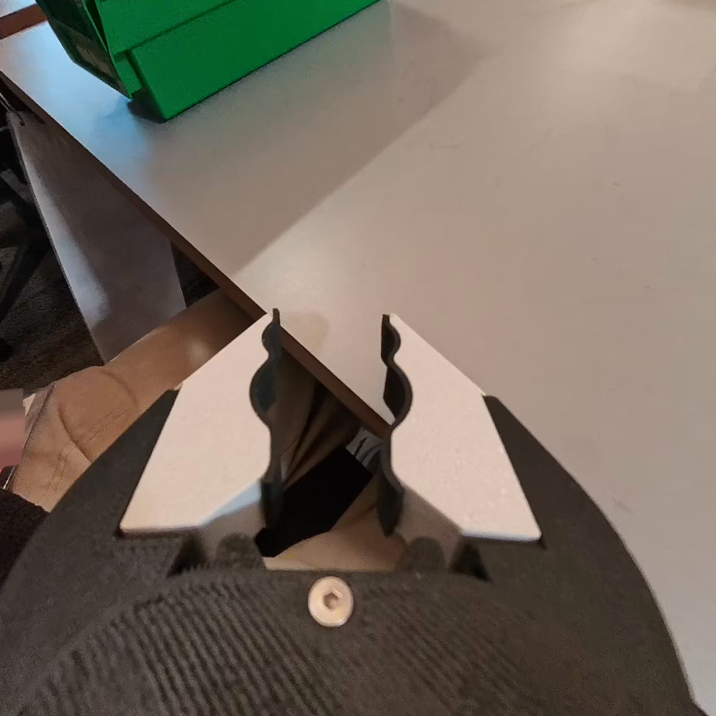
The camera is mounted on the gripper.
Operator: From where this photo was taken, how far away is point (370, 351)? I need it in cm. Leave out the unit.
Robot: 18.0
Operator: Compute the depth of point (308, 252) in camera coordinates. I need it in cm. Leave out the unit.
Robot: 21.0
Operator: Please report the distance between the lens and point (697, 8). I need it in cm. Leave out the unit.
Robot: 30.8
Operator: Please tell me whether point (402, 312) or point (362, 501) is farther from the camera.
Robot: point (362, 501)
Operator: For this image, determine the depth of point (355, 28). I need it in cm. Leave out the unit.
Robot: 32.7
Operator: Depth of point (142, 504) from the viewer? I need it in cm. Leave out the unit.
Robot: 6.4
